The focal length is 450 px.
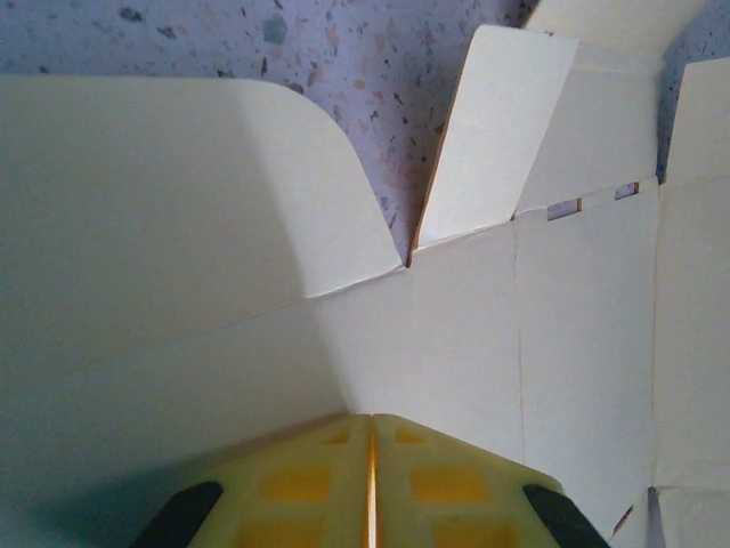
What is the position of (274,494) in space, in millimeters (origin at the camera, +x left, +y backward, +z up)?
(14, -70, -35)

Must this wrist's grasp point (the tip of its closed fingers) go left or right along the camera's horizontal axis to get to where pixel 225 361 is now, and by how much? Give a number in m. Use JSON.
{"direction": "left", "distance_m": 0.025}

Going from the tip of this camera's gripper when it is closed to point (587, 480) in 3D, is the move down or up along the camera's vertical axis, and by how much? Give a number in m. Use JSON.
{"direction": "down", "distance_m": 0.044}

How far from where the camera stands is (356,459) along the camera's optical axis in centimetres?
7.0

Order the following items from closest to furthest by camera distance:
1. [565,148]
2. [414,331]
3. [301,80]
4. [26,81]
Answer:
[26,81] < [301,80] < [414,331] < [565,148]

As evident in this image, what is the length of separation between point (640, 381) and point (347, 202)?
0.551ft

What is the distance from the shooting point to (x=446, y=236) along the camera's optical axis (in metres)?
0.104

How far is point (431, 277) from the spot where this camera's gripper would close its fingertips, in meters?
0.037

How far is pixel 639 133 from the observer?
160 millimetres

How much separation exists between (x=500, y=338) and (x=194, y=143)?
9.1 cm

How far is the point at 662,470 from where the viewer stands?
207 mm

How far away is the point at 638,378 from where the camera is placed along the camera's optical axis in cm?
18.5

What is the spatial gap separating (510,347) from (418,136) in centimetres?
6.5

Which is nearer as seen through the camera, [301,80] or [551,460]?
[301,80]

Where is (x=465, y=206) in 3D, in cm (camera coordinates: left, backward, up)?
(-2.3, -10.2, 1.5)

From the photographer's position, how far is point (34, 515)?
6.1 centimetres

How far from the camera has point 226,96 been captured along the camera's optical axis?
2.76 inches

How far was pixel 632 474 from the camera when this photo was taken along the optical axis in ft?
0.634

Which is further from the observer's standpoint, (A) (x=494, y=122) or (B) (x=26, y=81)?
(A) (x=494, y=122)

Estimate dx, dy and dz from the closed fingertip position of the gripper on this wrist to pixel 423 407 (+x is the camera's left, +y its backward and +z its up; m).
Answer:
(-0.013, -0.012, 0.003)

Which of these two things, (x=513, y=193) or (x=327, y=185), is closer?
(x=327, y=185)

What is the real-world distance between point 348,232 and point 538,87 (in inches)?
2.02

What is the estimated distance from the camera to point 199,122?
0.068 meters

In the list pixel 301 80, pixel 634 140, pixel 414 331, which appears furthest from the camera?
pixel 634 140

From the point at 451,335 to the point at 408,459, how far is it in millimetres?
44

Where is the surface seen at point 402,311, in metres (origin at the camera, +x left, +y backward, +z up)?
(-0.008, -0.098, -0.008)

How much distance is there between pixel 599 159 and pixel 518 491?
0.397 ft
